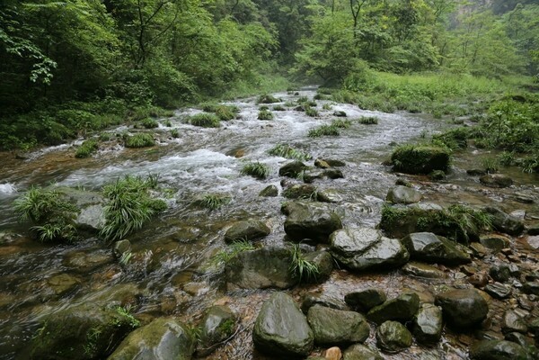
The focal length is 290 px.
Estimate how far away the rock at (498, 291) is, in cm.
342.0
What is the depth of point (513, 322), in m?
2.887
